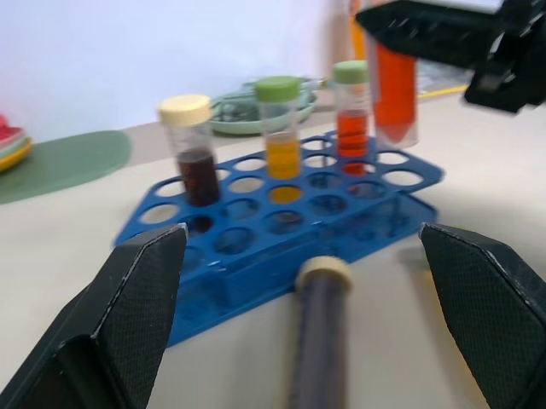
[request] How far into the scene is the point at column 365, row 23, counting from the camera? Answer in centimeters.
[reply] In camera coordinates, the point at column 365, row 23 has a depth of 19.5 cm.
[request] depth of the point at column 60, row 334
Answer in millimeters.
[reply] The point at column 60, row 334 lies at roughly 57 mm from the camera.
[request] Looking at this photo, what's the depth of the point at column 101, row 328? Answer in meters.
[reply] In this image, the depth of the point at column 101, row 328 is roughly 0.057 m.
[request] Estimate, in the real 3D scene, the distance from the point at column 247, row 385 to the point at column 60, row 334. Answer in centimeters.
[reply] The actual distance between the point at column 247, row 385 and the point at column 60, row 334 is close to 14.2 cm.
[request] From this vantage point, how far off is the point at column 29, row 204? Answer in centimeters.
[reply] Along the camera's viewing axis, the point at column 29, row 204 is 39.6 cm out.
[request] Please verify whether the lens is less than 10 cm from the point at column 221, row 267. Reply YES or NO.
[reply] NO
